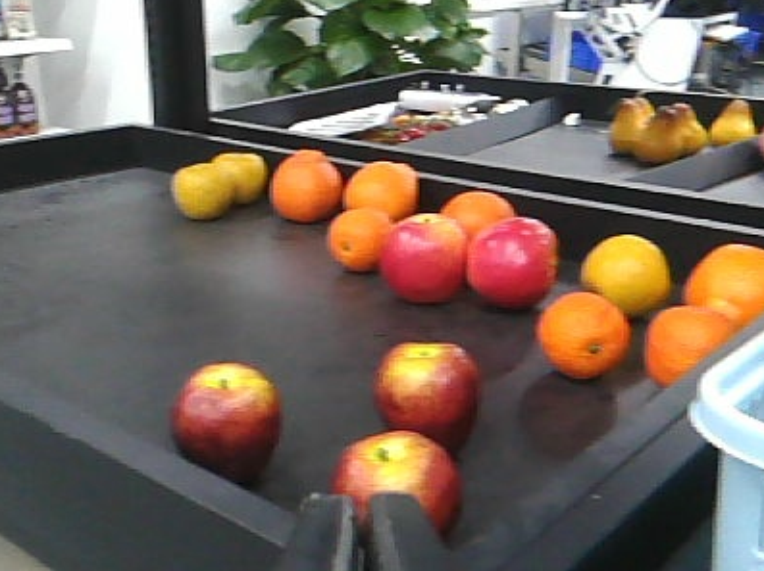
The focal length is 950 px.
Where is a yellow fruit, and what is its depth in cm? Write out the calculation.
Pixel: (624, 270)
Edge pixels: (593, 248), (669, 297)
Span in pixels = √((669 − 593)² + (297 − 248)²) = 90 px
Physical span ≈ 8.7 cm
Depth = focal length × physical span / span in pixels = 950 × 8.7 / 90 = 91.8 cm
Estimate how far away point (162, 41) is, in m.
1.577
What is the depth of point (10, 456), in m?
0.661
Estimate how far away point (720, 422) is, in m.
0.430
